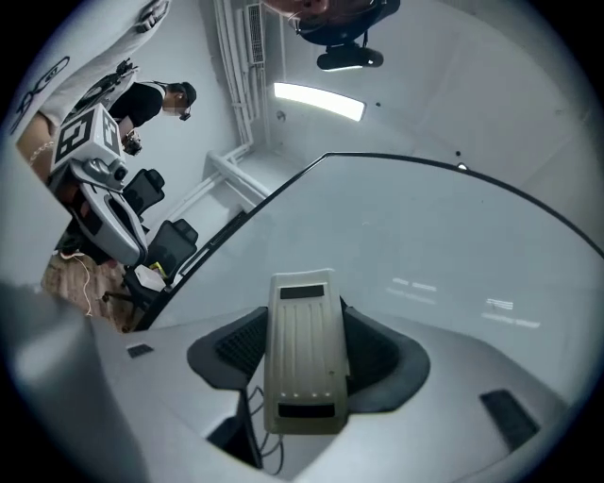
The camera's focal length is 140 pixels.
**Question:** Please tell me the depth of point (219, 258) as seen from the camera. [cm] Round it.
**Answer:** 25 cm

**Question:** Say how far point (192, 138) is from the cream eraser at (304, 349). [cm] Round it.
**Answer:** 308 cm

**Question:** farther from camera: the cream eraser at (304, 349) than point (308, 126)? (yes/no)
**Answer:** No

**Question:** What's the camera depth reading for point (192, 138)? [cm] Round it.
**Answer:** 172 cm

